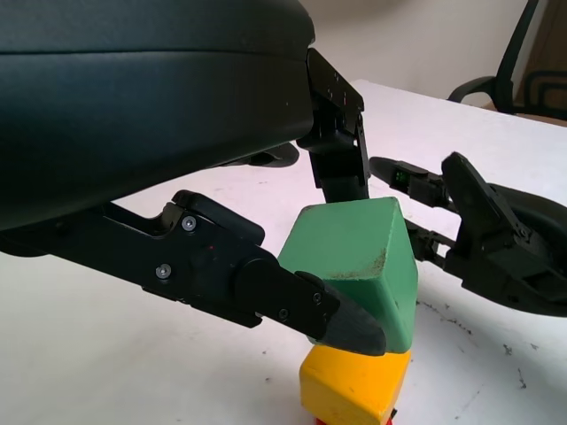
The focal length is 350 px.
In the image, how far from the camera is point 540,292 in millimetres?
198

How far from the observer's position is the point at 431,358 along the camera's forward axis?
27.9 cm

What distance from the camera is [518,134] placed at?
530 millimetres

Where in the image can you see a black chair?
[523, 62]

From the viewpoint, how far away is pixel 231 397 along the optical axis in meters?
0.27

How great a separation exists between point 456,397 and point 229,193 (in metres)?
0.35

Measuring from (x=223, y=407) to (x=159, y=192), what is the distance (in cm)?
31.7

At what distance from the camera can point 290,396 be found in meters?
0.27

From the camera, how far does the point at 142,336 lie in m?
0.32

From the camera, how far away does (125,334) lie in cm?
32.3

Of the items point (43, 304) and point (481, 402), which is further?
point (43, 304)

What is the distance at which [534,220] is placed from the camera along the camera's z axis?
0.20m

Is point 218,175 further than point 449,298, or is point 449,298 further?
point 218,175

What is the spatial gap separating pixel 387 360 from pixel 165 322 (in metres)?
0.22

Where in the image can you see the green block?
(359, 260)

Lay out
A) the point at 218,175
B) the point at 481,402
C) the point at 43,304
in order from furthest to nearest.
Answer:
the point at 218,175 → the point at 43,304 → the point at 481,402

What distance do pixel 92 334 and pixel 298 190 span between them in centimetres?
29.4

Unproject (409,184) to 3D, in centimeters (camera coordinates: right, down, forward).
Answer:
(9.9, -1.9, 27.3)

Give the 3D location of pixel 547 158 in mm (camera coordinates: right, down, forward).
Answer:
(363, -70, 473)
